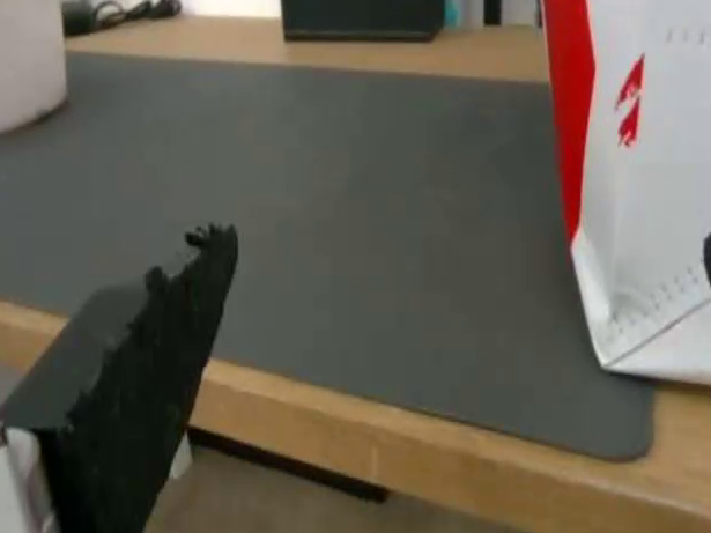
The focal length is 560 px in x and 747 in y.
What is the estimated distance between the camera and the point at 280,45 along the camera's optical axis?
0.769 m

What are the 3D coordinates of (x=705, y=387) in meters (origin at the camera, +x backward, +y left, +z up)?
(-0.233, -0.152, -0.040)

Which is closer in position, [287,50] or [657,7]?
[657,7]

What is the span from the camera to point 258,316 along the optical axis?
30.9 centimetres

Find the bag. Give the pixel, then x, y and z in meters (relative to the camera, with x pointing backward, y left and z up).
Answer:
(678, 177), at (-0.195, -0.117, 0.024)

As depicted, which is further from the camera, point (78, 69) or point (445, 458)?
point (78, 69)

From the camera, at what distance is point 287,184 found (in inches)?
16.82

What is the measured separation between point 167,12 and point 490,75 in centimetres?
64.7

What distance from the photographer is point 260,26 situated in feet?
2.983

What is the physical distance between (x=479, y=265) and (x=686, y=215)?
135mm

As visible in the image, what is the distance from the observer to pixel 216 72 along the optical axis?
683mm

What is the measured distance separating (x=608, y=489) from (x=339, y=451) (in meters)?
0.117

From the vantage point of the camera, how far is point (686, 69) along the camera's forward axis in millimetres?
182

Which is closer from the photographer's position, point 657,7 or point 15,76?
point 657,7

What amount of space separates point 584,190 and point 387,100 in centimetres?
34.3

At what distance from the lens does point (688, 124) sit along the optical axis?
187 mm

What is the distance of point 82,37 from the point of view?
92.9cm

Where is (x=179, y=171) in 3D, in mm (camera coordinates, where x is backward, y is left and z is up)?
(-463, 135, 55)
